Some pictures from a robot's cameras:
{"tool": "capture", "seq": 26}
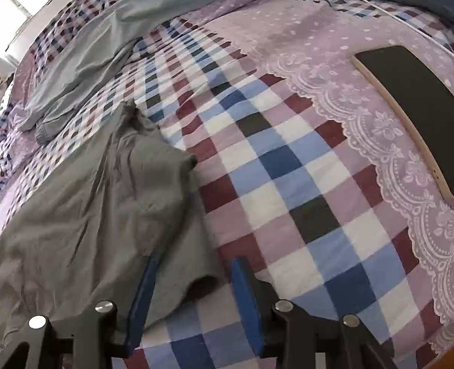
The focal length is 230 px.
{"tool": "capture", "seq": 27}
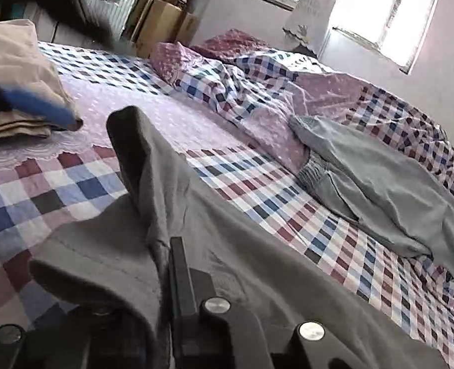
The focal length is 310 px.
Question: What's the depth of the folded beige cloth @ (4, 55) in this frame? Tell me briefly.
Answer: 30.9 cm from the camera.

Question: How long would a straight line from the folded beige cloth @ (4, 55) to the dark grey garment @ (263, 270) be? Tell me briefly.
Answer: 41.6 cm or so.

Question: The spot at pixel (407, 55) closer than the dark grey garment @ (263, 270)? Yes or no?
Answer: No

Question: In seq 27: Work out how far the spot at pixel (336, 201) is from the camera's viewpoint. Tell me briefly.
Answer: 64.2 cm, roughly.

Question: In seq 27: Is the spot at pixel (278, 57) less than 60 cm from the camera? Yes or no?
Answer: No

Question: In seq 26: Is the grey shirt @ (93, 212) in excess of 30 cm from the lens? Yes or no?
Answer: No

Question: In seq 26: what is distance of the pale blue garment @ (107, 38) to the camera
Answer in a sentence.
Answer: That's 55.4 cm.

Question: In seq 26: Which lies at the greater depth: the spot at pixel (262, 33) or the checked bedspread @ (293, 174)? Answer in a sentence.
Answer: That's the spot at pixel (262, 33).

